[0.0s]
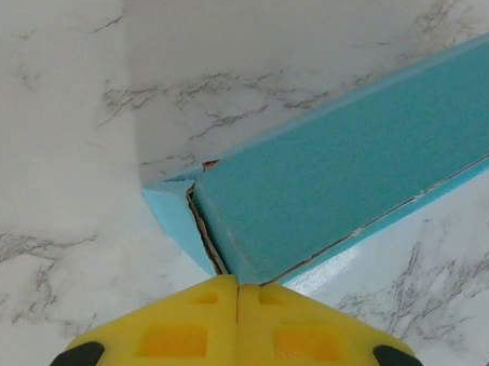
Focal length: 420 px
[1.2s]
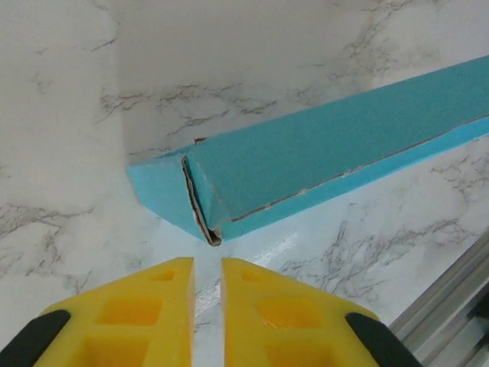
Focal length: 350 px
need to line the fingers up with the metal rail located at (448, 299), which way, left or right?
To line up with the metal rail located at (448, 299), the gripper must shift right.
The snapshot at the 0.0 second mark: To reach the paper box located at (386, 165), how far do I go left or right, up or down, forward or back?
I can touch the paper box located at (386, 165) with my fingertips by moving 3.4 cm right, 2.5 cm up and 1.8 cm forward.
